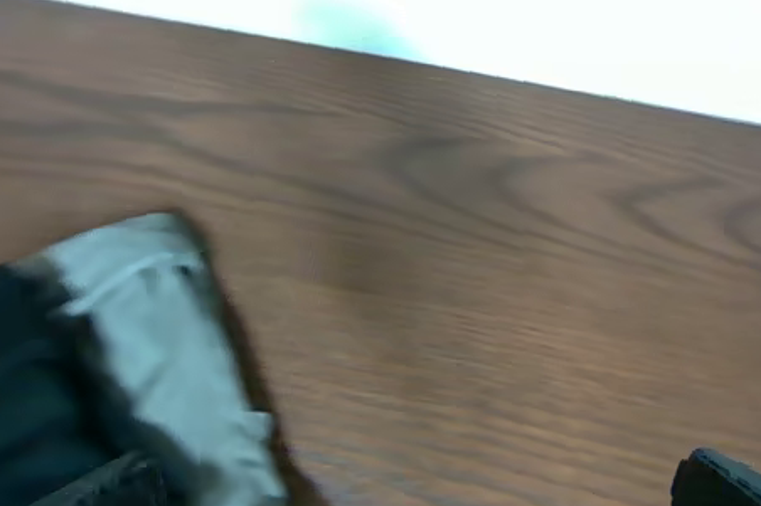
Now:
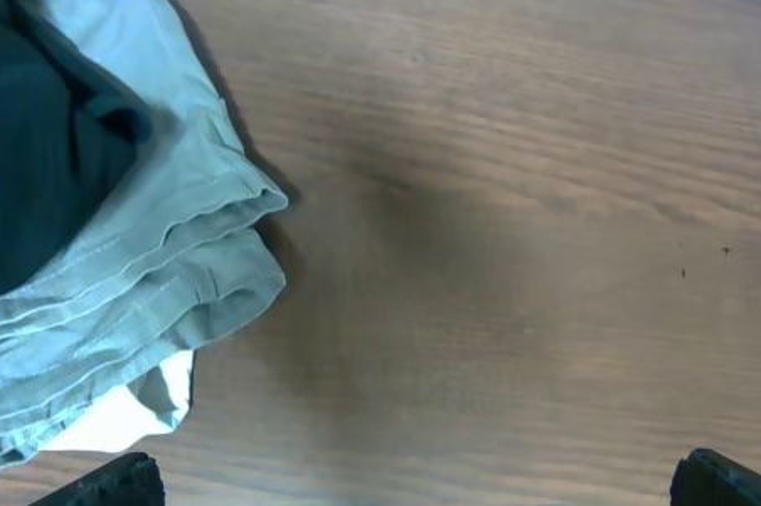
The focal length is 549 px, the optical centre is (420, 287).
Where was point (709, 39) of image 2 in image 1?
[739, 325]
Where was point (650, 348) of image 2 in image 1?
out of view
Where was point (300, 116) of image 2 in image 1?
[337, 423]
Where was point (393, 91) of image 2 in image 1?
[426, 393]
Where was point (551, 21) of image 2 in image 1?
[584, 309]
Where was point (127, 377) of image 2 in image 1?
out of view
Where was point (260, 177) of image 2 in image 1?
out of view
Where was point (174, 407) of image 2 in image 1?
out of view
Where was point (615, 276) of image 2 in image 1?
out of view
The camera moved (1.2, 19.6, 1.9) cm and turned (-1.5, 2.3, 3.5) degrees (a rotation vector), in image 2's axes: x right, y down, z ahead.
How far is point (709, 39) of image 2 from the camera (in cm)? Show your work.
In image 1: (739, 325)
Lens distortion: small
Without the rotation = (739, 325) rotated by (1.5, -2.3, -3.5) degrees = (711, 291)
Disparity in y = 291 - 39 = 252 px
Pixels from centre = 291 - 287 = 4 px
Depth = (focal length × move down - pixels from centre × move ahead) / disparity = (549 × 19.6 - 4 × 1.9) / 252 = (10760.4 - 7.6) / 252 = 10752.8 / 252 = 42.7 cm
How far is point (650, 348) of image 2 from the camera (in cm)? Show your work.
In image 1: out of view, so can't triangulate
Depth ≈ 33.8 cm
